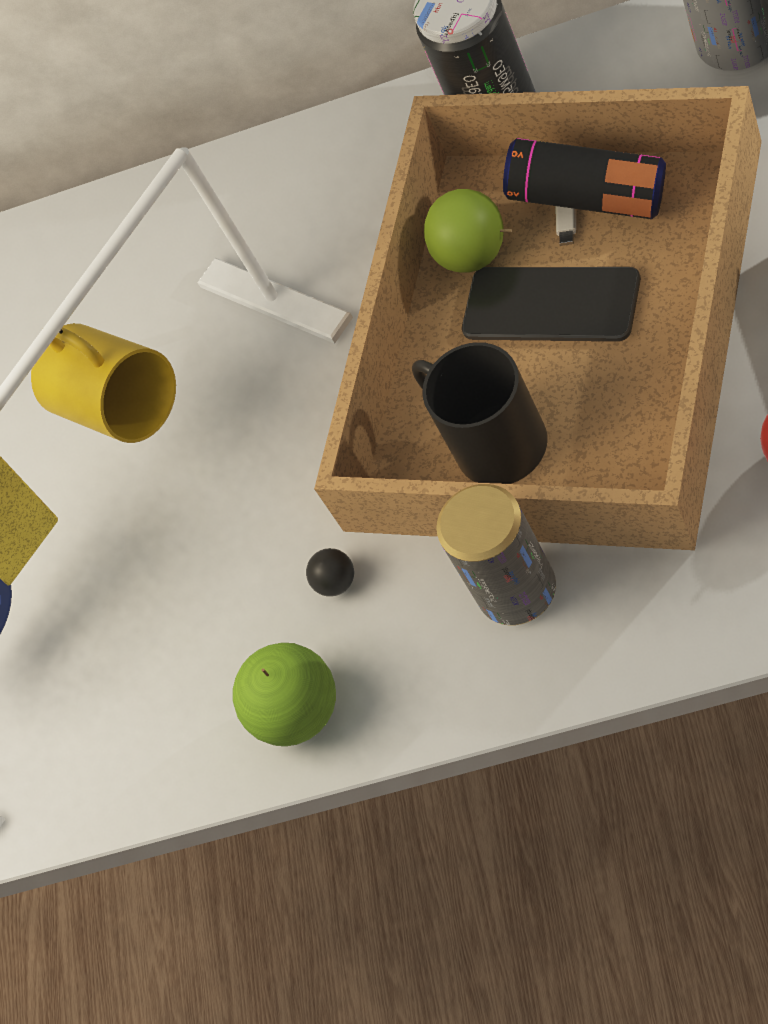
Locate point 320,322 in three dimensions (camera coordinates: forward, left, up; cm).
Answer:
(182.4, 5.6, 16.8)

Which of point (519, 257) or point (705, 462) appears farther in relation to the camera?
point (519, 257)

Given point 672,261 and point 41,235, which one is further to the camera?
point 41,235

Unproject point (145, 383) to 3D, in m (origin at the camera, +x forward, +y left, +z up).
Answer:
(1.726, 0.201, 0.108)

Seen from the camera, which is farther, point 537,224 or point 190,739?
point 537,224

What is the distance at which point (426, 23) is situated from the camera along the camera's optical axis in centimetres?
176.7

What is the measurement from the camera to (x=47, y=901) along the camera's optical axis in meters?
2.466

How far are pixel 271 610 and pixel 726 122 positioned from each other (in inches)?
22.38

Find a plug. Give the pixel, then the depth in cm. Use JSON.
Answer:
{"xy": [566, 225], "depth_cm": 179.2}

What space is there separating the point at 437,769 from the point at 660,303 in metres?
0.443

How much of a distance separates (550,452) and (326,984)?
2.839 feet

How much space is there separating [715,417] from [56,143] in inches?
29.86

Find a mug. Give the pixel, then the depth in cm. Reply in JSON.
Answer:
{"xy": [476, 397], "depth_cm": 171.5}

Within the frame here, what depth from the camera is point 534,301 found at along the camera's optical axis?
1764 mm

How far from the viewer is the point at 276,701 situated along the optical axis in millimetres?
1585

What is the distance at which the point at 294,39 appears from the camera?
196.4 centimetres

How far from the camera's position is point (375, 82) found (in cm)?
202.9

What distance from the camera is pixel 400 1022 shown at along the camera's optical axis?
2.259 meters

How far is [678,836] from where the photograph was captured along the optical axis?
2.262 metres
